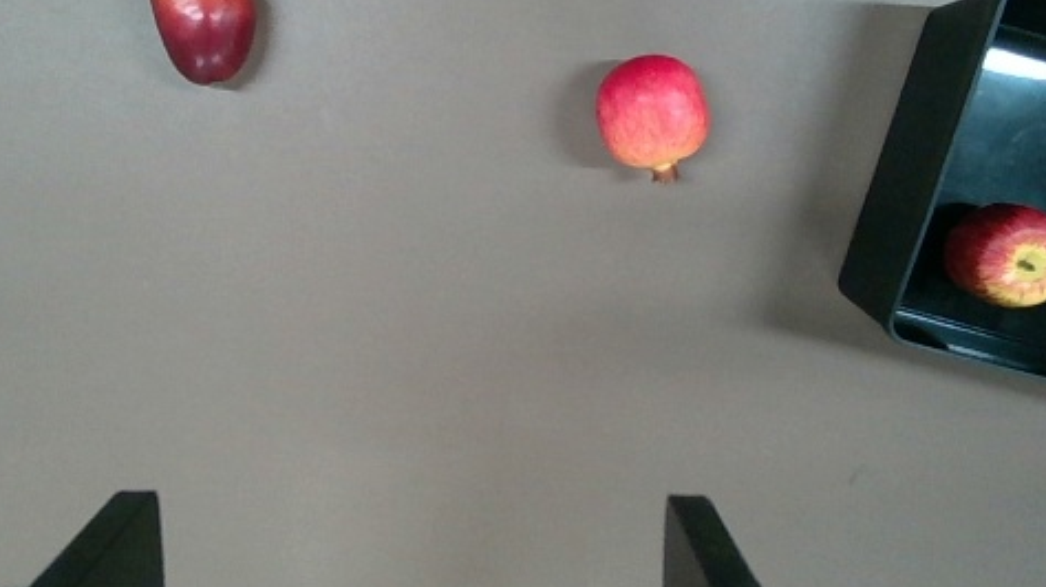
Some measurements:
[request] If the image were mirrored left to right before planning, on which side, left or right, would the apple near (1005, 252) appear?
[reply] Left.
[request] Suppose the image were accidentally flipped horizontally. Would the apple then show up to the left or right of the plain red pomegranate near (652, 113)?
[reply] Left.
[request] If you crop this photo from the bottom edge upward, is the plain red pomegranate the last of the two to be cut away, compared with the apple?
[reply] Yes.
